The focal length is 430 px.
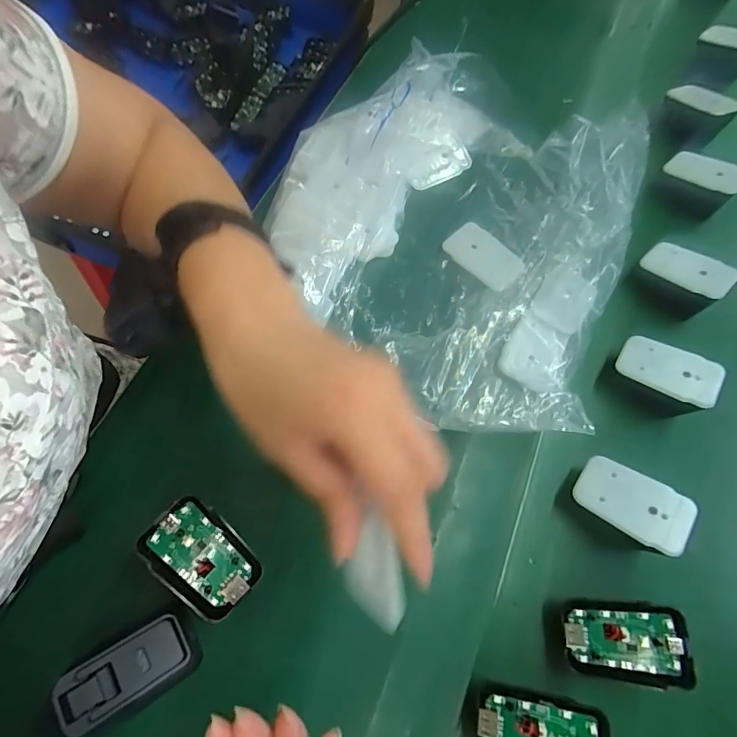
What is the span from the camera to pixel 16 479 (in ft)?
0.559

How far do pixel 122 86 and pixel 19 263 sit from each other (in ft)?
0.496

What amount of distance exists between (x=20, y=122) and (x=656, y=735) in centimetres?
68.3

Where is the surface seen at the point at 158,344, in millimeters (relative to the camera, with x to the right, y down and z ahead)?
(-113, -13, 231)

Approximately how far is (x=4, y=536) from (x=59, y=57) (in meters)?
0.216

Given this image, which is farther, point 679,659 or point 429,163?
point 429,163

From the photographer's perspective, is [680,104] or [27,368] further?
[680,104]

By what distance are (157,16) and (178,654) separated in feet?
2.905

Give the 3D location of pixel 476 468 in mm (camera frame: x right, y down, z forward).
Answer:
(79, 73, 313)

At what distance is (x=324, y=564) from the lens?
29.2 cm

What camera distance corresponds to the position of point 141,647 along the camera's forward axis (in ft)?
0.794

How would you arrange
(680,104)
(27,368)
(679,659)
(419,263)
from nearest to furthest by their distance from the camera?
(27,368) < (679,659) < (419,263) < (680,104)

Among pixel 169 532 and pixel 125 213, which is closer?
pixel 169 532

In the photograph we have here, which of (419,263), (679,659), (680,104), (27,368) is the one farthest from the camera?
(680,104)

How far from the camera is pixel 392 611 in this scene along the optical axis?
188 mm

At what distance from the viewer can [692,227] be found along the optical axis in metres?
0.432

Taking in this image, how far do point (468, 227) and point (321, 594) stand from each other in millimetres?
321

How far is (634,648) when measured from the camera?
260 millimetres

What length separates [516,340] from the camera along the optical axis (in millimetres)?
328

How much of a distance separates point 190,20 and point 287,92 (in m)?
0.221

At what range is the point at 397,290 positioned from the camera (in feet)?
1.213

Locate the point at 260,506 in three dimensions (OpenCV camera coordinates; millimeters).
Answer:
(-77, 97, 306)

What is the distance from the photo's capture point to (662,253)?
374 millimetres
